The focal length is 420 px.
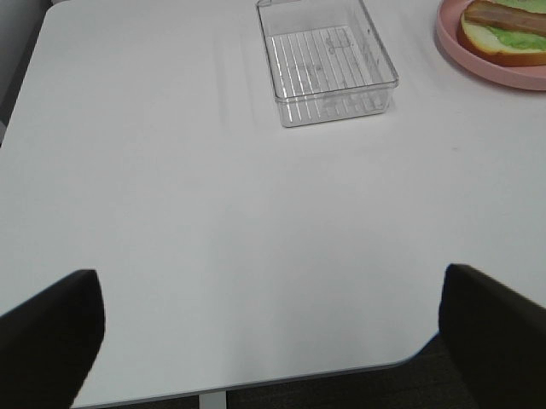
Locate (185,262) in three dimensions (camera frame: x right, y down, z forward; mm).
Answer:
(-79, 71, 390)

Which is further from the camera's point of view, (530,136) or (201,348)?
(530,136)

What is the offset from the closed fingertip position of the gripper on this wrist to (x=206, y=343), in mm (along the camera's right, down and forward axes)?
(-53, 97, 224)

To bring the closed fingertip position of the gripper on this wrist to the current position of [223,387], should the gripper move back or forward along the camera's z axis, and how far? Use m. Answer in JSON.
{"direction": "forward", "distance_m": 0.205}

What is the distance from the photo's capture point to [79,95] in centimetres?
53.9

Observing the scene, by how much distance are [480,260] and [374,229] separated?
0.302 feet

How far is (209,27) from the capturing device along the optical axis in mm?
605

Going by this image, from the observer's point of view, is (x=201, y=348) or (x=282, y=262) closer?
(x=201, y=348)

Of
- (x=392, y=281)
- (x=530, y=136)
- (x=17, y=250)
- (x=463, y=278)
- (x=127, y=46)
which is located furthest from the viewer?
(x=127, y=46)

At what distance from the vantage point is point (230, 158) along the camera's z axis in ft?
1.510

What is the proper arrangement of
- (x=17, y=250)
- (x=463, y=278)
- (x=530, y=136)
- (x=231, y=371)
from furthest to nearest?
(x=530, y=136)
(x=17, y=250)
(x=231, y=371)
(x=463, y=278)

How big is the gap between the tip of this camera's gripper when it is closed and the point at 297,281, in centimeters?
25.5

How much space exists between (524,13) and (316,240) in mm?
393

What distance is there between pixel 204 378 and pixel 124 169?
0.783 ft

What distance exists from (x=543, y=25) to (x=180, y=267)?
50.1 centimetres

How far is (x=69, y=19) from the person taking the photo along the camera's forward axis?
2.115ft

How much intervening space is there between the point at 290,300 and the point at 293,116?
0.208 m

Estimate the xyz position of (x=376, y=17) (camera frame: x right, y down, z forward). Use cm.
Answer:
(14.7, -23.5, 59.0)

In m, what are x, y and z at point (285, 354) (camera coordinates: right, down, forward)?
(0.011, 0.134, 0.335)

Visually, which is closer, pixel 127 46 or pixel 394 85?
pixel 394 85

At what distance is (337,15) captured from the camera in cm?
57.8

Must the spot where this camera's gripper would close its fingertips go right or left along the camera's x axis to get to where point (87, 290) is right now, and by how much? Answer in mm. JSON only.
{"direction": "left", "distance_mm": 47}

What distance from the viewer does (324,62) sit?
0.546m

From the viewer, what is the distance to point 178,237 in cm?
40.6

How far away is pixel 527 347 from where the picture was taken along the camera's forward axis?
0.280ft

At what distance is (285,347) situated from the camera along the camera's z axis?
0.338 metres

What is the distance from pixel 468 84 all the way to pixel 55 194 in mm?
480
